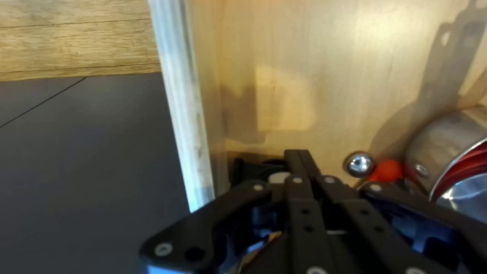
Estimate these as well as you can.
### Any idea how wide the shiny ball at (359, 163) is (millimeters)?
~21 millimeters.

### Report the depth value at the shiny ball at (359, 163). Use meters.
~0.217 meters.

